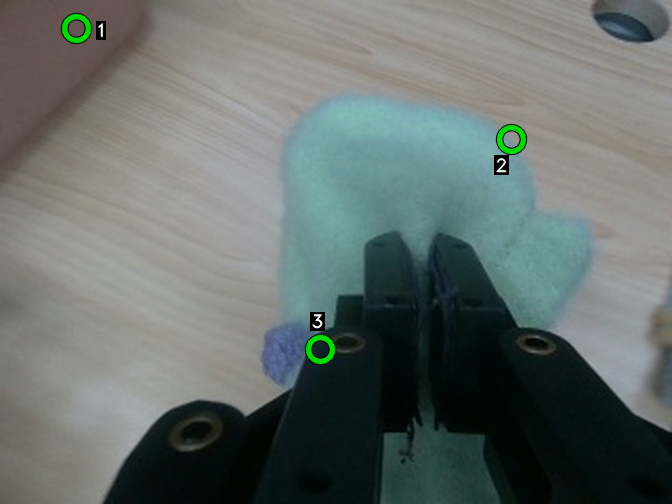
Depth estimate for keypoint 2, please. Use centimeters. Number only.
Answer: 24.9
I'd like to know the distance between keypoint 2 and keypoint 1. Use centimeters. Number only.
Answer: 24.6
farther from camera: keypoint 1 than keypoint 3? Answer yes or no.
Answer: yes
